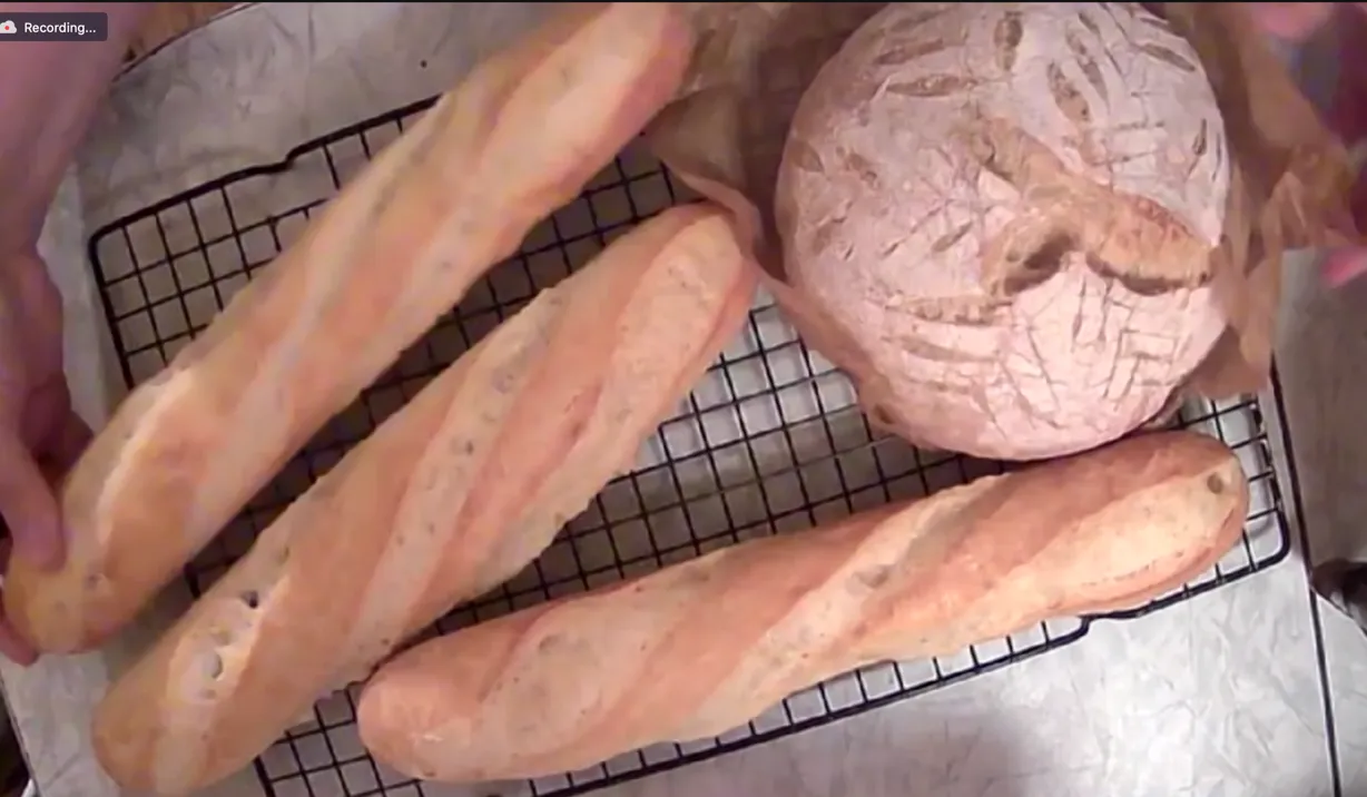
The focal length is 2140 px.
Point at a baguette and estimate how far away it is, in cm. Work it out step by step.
Pixel: (802, 610)
Endpoints: (364, 740), (1246, 486)
Apparent span = √((1246 − 364)² + (740 − 486)²) = 918 px
True span ≈ 36.5 cm
Distance = focal length × true span / apparent span = 2140 × 36.5 / 918 = 85.1 cm
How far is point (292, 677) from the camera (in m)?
0.85
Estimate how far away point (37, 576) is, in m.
0.86
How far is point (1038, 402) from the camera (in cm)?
83.4
